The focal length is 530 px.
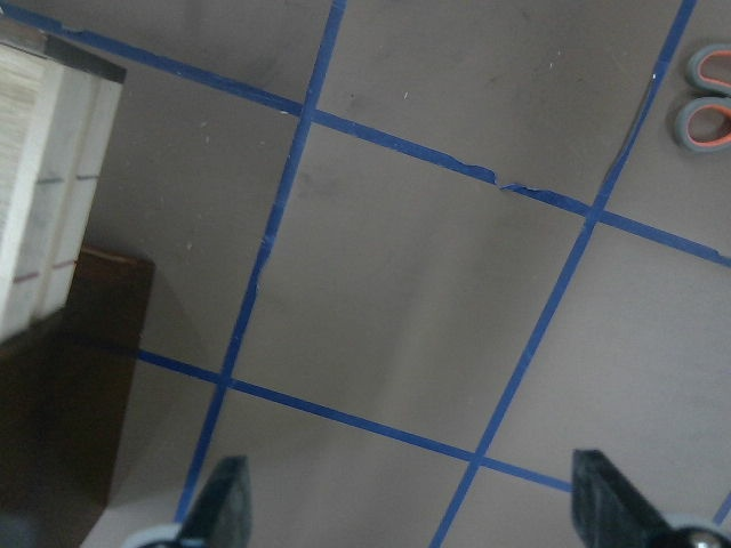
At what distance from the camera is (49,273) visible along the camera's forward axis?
0.288 metres

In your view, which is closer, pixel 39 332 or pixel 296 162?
pixel 39 332

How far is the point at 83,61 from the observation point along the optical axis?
24.9 centimetres

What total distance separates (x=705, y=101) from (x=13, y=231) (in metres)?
0.451

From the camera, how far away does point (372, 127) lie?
403 mm

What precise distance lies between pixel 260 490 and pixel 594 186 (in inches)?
15.43

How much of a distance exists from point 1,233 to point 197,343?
7.27 inches

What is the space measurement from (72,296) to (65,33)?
0.202m

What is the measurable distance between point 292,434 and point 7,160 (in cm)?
30.6

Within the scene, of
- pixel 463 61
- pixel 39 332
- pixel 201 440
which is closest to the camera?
pixel 39 332

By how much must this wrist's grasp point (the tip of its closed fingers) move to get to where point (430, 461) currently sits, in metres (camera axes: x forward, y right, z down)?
(0.320, 0.045, 0.111)

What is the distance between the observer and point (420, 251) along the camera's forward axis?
42.8cm

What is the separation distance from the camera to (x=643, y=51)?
15.18 inches

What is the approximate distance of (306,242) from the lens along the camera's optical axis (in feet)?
1.401

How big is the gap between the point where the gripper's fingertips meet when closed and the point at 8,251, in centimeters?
21.7

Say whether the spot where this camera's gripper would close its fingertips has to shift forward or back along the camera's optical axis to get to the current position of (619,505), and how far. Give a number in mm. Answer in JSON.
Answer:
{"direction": "back", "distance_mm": 43}

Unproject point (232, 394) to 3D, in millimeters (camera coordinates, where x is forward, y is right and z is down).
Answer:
(465, -118, 104)

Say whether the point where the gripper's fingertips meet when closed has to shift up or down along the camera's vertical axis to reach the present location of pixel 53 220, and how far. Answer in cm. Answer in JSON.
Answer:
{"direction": "up", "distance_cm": 8.6}

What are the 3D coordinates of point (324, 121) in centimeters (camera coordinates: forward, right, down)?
(40.2, -3.2, -11.7)

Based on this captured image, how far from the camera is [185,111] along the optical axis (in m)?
0.401

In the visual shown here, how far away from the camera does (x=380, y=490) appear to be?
489 millimetres

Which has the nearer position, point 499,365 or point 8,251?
point 8,251

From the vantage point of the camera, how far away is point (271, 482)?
0.488m

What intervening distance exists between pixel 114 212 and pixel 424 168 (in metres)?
0.248

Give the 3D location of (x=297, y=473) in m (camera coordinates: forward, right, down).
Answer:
(0.485, -0.064, 0.181)

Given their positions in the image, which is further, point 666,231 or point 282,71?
point 666,231

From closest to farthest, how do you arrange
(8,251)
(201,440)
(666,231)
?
(8,251) → (666,231) → (201,440)
